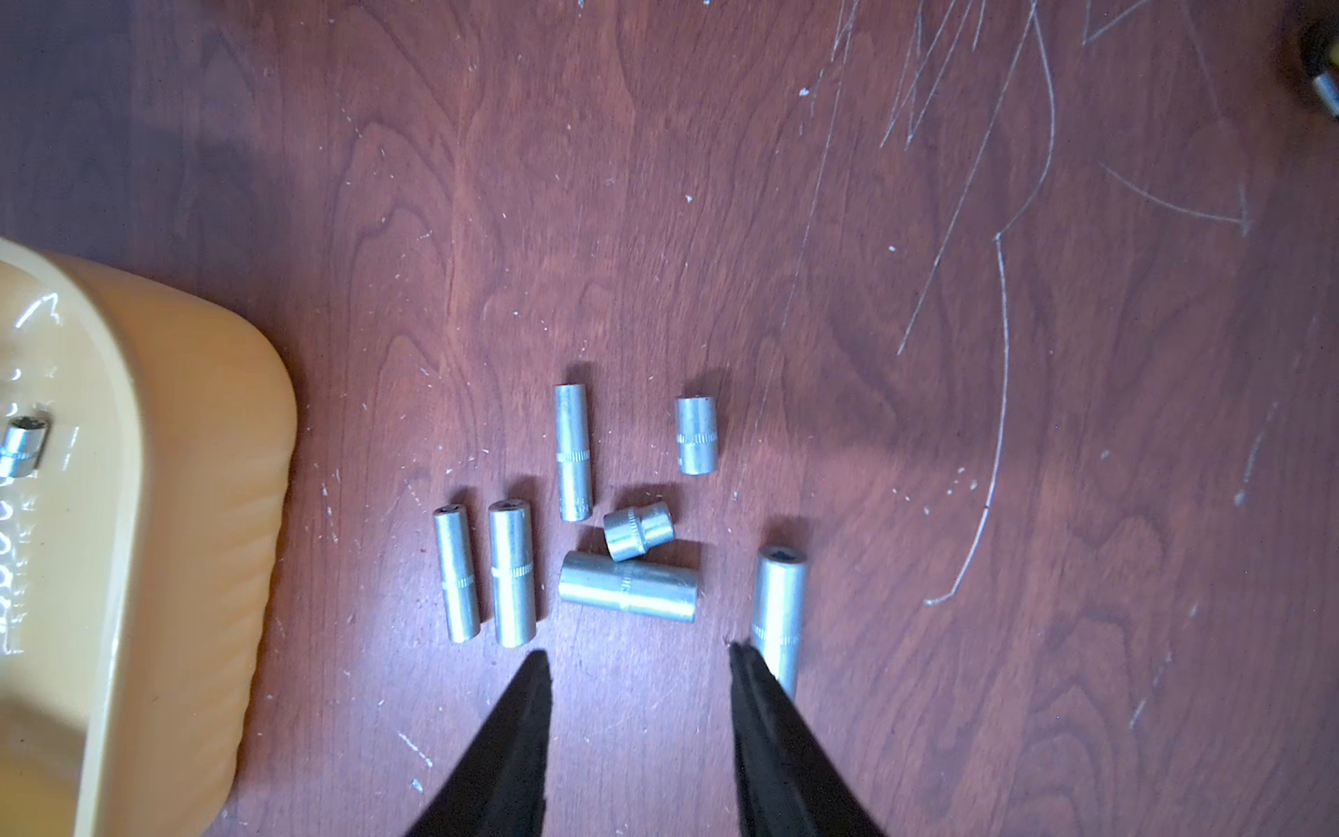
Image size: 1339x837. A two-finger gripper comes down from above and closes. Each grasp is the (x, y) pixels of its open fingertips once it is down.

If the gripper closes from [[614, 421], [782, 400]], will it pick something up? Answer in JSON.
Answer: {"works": true}

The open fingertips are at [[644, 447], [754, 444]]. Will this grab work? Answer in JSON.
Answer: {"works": true}

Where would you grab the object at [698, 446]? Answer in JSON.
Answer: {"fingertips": [[647, 435], [750, 430]]}

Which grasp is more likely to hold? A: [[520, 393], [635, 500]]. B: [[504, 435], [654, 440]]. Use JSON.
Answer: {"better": "B", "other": "slips"}

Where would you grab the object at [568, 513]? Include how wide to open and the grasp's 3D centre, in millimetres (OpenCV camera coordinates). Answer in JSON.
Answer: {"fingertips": [[534, 451], [621, 451]], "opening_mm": 33, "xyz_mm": [-27, 13, 170]}

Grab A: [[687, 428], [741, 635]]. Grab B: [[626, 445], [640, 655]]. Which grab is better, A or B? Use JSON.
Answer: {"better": "B", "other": "misses"}

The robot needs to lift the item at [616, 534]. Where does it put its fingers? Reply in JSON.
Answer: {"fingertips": [[630, 628], [636, 465]]}

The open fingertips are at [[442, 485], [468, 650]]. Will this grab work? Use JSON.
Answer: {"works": true}

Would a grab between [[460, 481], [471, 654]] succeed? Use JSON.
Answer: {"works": true}

